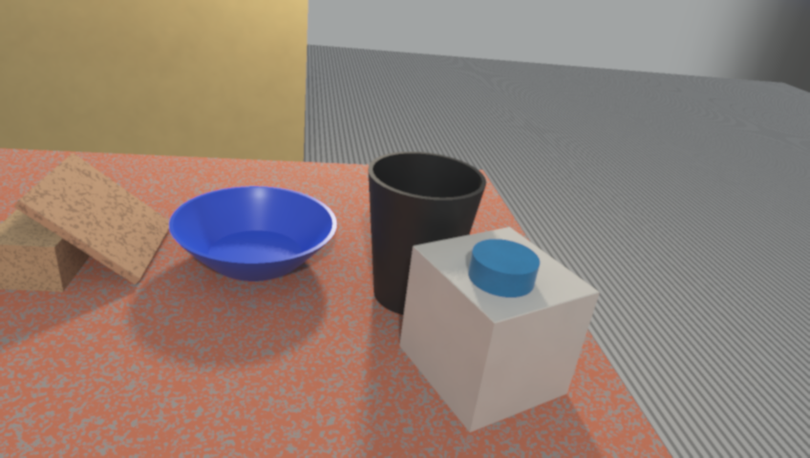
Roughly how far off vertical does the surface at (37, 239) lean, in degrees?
90°.
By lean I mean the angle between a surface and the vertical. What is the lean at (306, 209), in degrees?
37°.
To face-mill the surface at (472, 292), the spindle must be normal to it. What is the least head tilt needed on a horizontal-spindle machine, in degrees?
89°.
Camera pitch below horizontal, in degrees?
28°.
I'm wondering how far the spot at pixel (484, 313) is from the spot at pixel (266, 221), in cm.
25.3 centimetres.
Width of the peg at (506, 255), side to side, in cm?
3.7 centimetres.
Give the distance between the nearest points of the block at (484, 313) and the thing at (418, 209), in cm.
1.2 centimetres.
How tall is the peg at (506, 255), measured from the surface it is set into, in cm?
1.5 centimetres.
